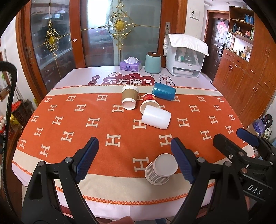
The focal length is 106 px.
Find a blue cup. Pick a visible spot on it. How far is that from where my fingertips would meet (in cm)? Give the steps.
Where the fingertips would meet: pixel (135, 136), depth ≈ 13.1 cm
Blue cup: pixel (163, 92), depth ≈ 46.2 cm
Ahead = object depth − fingertip depth = 46.2 − 13.1 = 33.1 cm
Right of the fingertips ≈ 12.8 cm
Down from the fingertips ≈ -10.4 cm
Straight-line distance = √(ahead² + right² + down²) = √(33.1² + 12.8² + (-10.4)²) = 37.0 cm
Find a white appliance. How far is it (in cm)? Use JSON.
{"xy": [185, 55], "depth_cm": 60.2}
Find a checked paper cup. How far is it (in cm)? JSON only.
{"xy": [160, 169], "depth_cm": 18.9}
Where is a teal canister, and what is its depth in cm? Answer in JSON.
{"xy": [153, 62], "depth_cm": 64.0}
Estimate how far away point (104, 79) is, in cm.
61.5
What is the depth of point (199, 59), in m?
0.596
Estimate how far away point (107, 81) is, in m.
0.598
